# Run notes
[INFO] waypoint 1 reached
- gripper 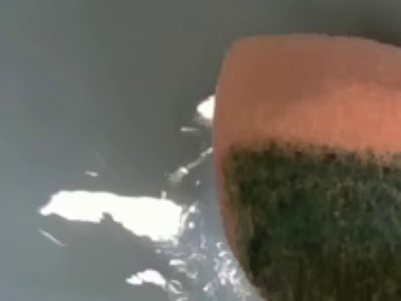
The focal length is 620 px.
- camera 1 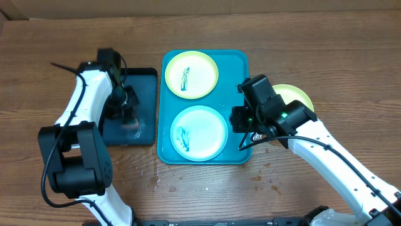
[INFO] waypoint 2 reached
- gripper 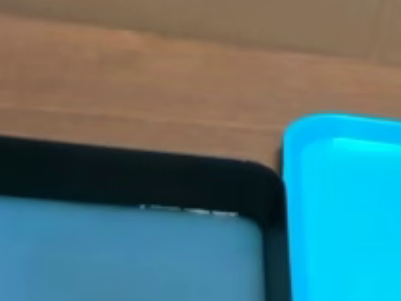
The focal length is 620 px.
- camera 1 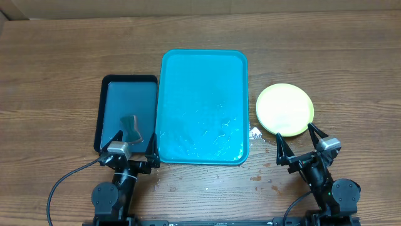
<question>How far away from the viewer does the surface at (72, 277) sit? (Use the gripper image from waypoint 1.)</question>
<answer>It's about 16.6 cm away.</answer>
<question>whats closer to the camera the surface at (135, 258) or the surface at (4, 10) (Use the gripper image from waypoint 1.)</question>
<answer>Pretty sure it's the surface at (4, 10).</answer>
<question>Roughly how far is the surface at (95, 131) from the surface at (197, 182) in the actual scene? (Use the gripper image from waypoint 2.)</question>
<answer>Around 11.3 cm, point to point.</answer>
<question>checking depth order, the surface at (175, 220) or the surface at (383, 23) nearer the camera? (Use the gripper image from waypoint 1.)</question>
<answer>The surface at (383, 23) is nearer the lens.</answer>
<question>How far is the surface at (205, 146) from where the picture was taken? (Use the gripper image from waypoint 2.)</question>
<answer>The surface at (205, 146) sits about 45.2 cm away.</answer>
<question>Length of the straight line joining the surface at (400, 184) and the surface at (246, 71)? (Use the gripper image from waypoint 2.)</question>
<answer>I'd say 19.6 cm.</answer>
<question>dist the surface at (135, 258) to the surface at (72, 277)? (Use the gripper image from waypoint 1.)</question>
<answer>The distance is about 1.8 cm.</answer>
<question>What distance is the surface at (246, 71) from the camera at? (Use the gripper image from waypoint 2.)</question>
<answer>56.4 cm from the camera.</answer>
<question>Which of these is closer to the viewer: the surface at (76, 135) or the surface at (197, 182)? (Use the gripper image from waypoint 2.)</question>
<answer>The surface at (197, 182), it seems.</answer>
